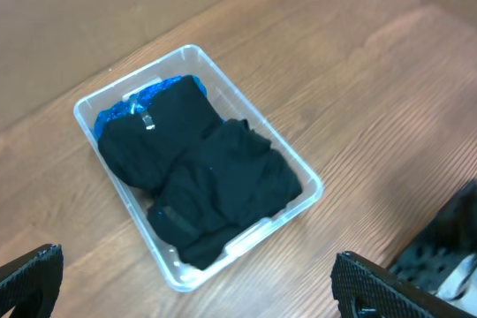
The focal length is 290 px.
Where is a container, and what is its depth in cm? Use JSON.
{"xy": [187, 61], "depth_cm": 59.7}
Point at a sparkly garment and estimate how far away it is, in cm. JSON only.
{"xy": [134, 106], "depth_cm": 50.5}
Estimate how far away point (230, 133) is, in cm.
43.3
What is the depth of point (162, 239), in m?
0.460
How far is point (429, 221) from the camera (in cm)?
54.4
